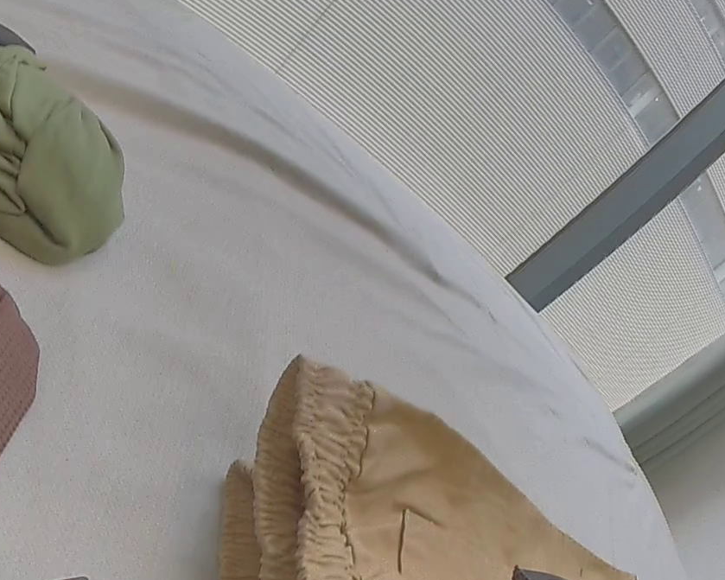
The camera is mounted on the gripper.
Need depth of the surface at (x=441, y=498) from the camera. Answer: 0.206 meters
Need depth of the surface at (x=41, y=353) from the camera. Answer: 0.140 meters
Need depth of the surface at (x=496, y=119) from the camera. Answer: 1.233 meters
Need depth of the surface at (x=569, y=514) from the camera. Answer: 0.417 meters
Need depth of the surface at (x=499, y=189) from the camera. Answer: 1.342 meters
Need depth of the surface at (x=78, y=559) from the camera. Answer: 0.101 meters
